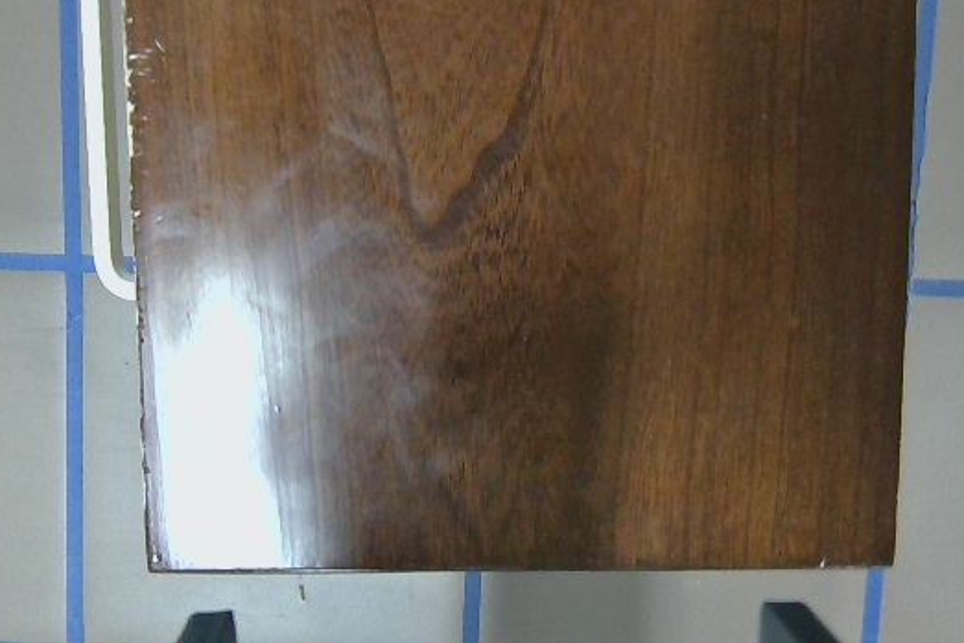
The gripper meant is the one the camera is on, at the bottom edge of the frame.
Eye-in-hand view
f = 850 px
Would the gripper still be short of the white handle after advancing 30cm in the direction it points? No.
Sideways adjustment for the white handle? Left 13.8cm.
In the eye-in-hand camera, how far vertically is the white handle from the gripper's approach line? Up 5.3cm.
